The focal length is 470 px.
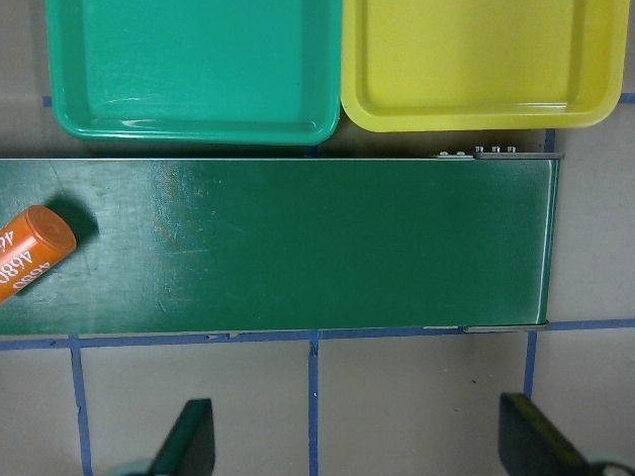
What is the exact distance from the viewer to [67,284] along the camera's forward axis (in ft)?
1.303

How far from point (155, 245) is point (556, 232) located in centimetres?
39.3

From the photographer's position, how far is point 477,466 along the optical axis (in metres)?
0.533

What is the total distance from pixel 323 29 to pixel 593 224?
335 millimetres

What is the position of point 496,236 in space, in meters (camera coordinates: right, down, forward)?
(0.157, -0.001, 0.412)

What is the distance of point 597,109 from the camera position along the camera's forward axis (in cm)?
43.2

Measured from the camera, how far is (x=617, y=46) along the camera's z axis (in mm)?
423

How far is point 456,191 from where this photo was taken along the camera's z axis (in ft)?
1.320

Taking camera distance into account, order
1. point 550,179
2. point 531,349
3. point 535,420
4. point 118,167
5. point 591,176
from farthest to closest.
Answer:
point 531,349 → point 591,176 → point 550,179 → point 118,167 → point 535,420

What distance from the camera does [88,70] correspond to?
0.423m

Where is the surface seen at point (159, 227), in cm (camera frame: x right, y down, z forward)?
(-13.2, -0.8, 39.2)

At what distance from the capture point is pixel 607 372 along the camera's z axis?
52.1 centimetres

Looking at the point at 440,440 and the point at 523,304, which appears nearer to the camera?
the point at 523,304

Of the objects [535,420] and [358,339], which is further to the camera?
[358,339]

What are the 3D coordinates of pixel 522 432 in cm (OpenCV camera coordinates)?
(5.6, 5.3, 12.9)

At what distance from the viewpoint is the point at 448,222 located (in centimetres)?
40.7

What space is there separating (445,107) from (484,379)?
0.956 feet

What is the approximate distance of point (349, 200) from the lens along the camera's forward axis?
39.7cm

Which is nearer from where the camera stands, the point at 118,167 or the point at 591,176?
the point at 118,167

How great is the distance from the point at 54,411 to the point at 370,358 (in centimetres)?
33.4

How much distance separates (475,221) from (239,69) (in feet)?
0.829

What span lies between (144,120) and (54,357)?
25.6 cm

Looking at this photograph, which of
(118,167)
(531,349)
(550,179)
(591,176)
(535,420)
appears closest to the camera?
(535,420)
